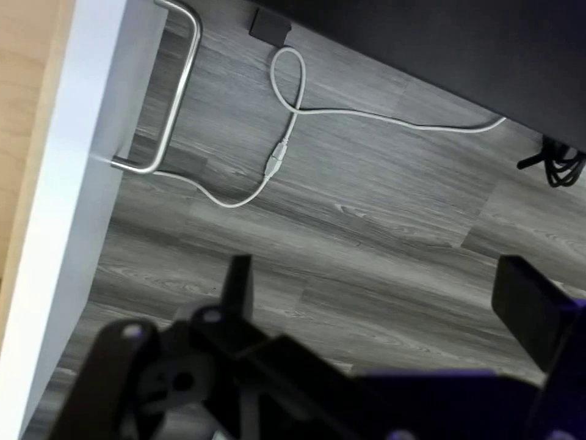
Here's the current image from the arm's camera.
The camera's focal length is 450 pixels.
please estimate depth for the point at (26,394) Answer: It's 25.6 centimeters away.
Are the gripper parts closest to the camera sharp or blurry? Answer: Somewhat blurry
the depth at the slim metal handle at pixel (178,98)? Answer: It's 27.5 centimeters away.
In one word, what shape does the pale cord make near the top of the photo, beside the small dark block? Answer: Loop
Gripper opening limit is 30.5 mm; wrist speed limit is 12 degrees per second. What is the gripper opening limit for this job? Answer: The gripper opening limit is 30.5 mm.
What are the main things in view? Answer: Metal handle, white panel, pale cable, black cord, dark gripper, wood-look floor
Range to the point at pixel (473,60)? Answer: 23.5 centimeters or so.
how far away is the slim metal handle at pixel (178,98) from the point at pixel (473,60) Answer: Around 17.0 centimeters, point to point.
